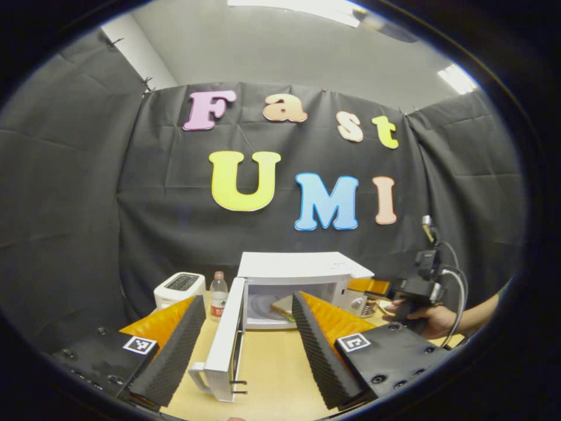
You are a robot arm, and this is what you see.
Q: What's the z-distance of the spot at (403, 255) from the camera?
A) 59.1 cm B) 100.1 cm
A: B)
Q: From where this photo was taken, how far away is the spot at (224, 101)?
A) 43.1 cm B) 93.4 cm
A: B)
Q: Give me the direct distance from the spot at (224, 101) to the spot at (403, 255).
A) 85.4 cm B) 46.4 cm C) 157.2 cm D) 25.2 cm
A: C)
Q: Find the depth of the spot at (341, 220).
A) 98.1 cm B) 151.4 cm
A: A)
Q: Say the depth of the spot at (219, 186).
A) 216.4 cm B) 134.9 cm C) 84.1 cm
A: C)
Q: When you look at this photo, can you tell me which of the two, the spot at (359, 93) or the spot at (153, 288), is positioned farther away from the camera that took it?
A) the spot at (359, 93) B) the spot at (153, 288)
A: A)
